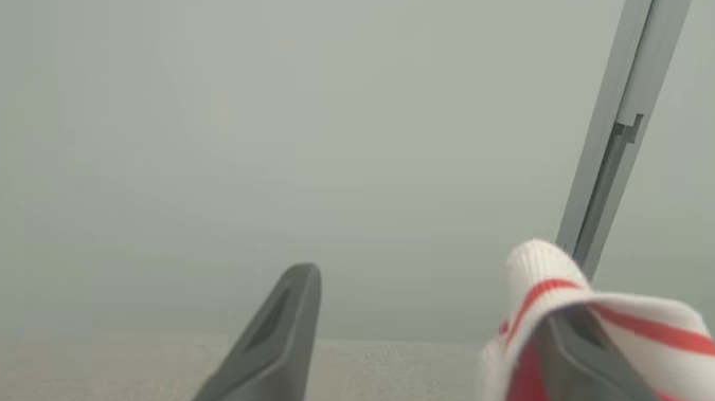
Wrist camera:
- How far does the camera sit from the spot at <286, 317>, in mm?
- The depth is 90 mm.
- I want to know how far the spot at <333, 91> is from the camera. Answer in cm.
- Its depth is about 55.9 cm.
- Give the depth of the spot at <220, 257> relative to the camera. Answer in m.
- Maybe 0.634 m.
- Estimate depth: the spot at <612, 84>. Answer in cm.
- Maybe 55.5 cm.
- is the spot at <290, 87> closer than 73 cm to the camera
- yes
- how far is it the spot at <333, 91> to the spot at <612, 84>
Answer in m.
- Approximately 0.306 m.
